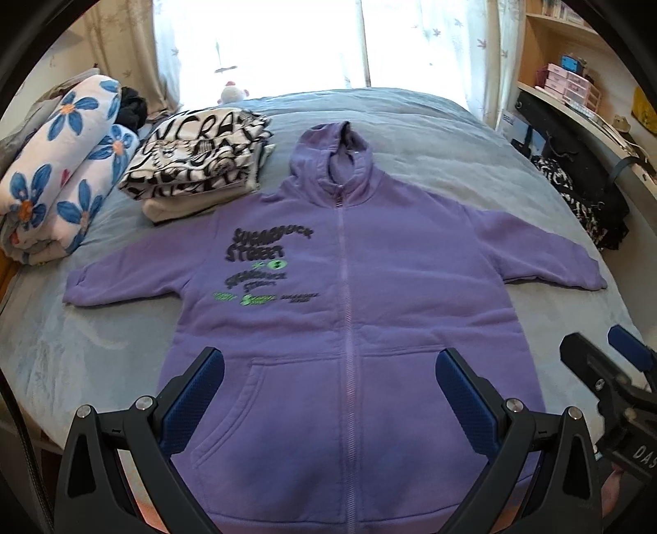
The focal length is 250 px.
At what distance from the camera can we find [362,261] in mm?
374

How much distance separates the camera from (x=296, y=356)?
0.282m

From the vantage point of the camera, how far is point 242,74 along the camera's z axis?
3.195 feet

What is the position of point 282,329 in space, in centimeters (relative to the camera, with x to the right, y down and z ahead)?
(-5.6, 6.3, 30.8)

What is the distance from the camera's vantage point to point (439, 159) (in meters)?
0.572

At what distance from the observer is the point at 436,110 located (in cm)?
80.3

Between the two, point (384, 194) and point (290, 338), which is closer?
point (290, 338)

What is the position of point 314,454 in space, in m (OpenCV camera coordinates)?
(-0.012, 0.170, 0.203)

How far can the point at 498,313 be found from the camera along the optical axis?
0.987 feet

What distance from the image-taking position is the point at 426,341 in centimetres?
28.4

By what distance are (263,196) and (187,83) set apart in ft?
3.970

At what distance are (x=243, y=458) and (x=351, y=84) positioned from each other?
1465mm

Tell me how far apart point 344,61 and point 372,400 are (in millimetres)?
1389

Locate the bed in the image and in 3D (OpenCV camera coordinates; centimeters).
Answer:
[431, 136], at (32.9, -44.9, 65.2)

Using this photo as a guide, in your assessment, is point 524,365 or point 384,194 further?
point 384,194

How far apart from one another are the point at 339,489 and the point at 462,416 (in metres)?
0.180

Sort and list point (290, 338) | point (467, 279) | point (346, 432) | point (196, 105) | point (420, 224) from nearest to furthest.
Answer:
1. point (346, 432)
2. point (290, 338)
3. point (467, 279)
4. point (420, 224)
5. point (196, 105)

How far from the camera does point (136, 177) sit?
0.360m
